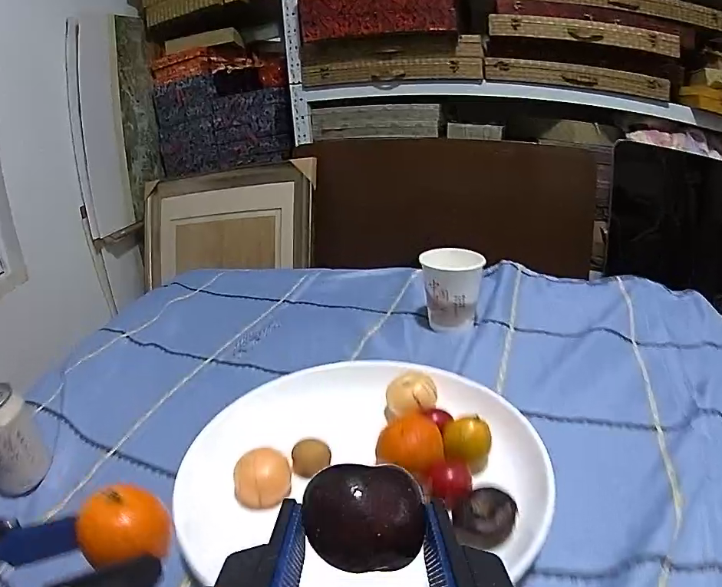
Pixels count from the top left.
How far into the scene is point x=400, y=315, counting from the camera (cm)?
It's roughly 58.3 cm from the lens.
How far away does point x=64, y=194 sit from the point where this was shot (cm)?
Point x=64, y=194 sits about 130.2 cm away.
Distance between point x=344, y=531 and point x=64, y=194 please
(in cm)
~158.6 cm
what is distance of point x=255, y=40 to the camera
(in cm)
Point x=255, y=40 sits about 180.4 cm away.
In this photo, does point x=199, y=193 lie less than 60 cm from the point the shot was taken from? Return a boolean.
False
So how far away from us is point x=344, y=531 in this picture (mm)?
Around 102 mm.
